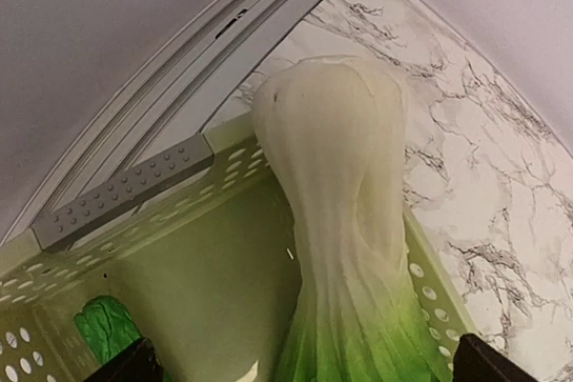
Carrying the green vegetable at (357, 350) to the basket at (202, 266) means a horizontal move to the left in the frame.
toward the basket at (202, 266), the camera-relative depth direction for the green vegetable at (357, 350): farther
The green vegetable at (357, 350) is the target; the vertical direction the basket at (202, 266) needs to travel in the image is down.
